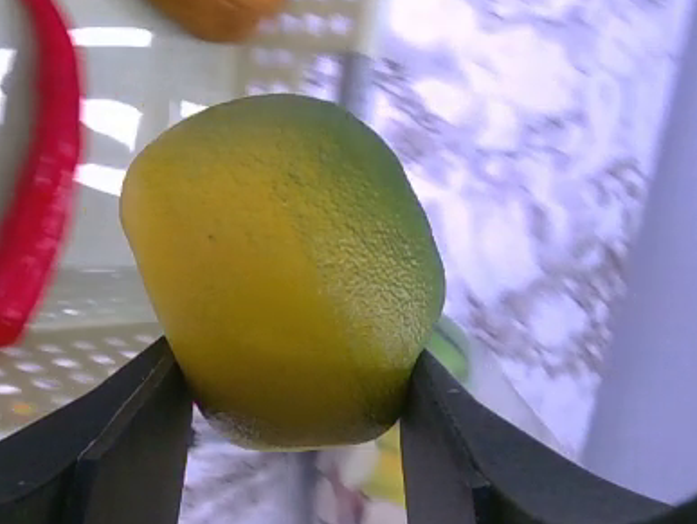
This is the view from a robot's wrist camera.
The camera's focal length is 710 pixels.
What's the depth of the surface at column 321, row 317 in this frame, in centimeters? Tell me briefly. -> Roughly 11.4 centimetres.
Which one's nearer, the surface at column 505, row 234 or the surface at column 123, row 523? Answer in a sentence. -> The surface at column 123, row 523 is in front.
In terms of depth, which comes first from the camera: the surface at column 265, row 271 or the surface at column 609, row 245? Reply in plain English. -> The surface at column 265, row 271, by the look of it.
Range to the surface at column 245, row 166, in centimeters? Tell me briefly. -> About 11.3 centimetres from the camera.
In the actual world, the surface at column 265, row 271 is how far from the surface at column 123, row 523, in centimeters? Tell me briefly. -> ~4.3 centimetres
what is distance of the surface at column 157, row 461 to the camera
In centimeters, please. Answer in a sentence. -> I'd estimate 9.9 centimetres.
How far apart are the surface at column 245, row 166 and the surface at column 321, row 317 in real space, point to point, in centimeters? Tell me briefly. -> Close to 2.7 centimetres.
